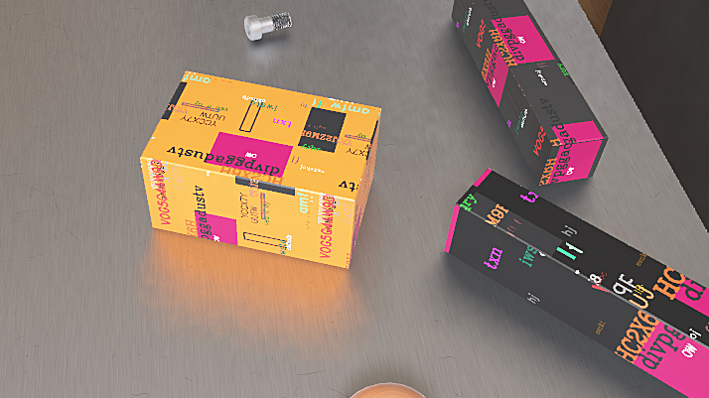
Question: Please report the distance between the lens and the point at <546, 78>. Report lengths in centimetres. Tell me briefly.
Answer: Approximately 59.3 cm.

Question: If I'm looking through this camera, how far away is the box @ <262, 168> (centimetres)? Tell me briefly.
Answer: 48.6 cm, roughly.

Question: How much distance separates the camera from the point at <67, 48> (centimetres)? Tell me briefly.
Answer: I'd say 64.2 cm.

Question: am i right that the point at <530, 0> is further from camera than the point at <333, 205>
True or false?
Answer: true

